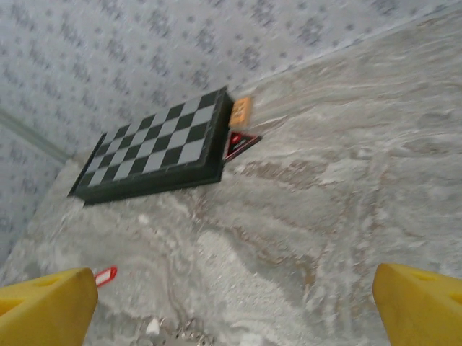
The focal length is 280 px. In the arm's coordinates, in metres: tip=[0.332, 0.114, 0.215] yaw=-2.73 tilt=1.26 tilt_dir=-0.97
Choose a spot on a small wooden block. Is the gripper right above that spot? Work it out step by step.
Small wooden block: at (242, 106)
Going straight down, the gripper lands: below the image
Error right in the image ≈ -0.071 m
Error up in the image ≈ 0.379 m
Image right, in the arm's axes = (cos(yaw), sin(yaw)) = (cos(-2.73), sin(-2.73)) = (-0.916, -0.400)
Image up, in the arm's axes = (-sin(yaw), cos(yaw)) = (0.400, -0.916)
Move = error right × image right + error up × image up = -0.071 × (-0.916, -0.400) + 0.379 × (0.400, -0.916) = (0.217, -0.319) m
Goal = tip + move = (0.332, 0.114) + (0.217, -0.319) = (0.549, -0.205) m
Distance to move = √(0.217² + (-0.319)²) = 0.386 m
Lined up (within 0.02 m)? 0.386 ≥ 0.02, so no
